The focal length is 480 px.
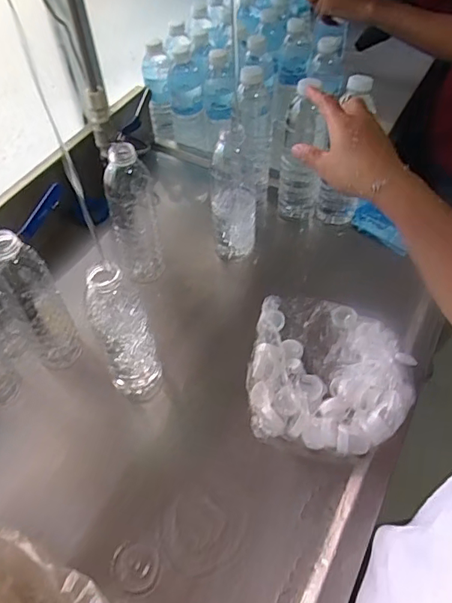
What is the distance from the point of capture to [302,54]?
2.945ft

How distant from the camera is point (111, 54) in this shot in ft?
2.864

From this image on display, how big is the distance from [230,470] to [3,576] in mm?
248

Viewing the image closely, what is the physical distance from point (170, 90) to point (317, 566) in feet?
2.547

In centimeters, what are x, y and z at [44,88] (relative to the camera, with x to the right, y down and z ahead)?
(-30.3, -35.4, 79.8)

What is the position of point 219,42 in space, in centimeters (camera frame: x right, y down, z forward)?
(-1.4, -53.8, 101.1)

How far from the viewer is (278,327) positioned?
0.644 metres

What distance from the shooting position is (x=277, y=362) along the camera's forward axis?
0.599 m

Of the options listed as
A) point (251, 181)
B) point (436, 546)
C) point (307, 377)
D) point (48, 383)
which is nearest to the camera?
point (436, 546)

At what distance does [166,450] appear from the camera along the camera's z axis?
1.812ft

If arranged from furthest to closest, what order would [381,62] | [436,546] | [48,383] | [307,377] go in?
[381,62]
[48,383]
[307,377]
[436,546]

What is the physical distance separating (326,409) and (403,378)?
10.0 cm

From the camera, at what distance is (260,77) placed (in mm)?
657

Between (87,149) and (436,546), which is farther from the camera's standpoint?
(87,149)

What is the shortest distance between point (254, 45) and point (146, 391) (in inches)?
24.77

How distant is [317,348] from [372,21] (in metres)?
0.631

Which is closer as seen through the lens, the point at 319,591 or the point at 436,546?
the point at 436,546

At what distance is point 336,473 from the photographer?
53.5 centimetres

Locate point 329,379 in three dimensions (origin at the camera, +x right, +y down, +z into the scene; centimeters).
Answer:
(12.8, 9.7, 59.8)

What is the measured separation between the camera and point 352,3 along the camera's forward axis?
0.825 meters

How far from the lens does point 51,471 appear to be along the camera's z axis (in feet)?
2.369

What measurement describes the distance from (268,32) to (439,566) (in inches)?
36.49

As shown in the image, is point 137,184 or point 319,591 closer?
point 319,591
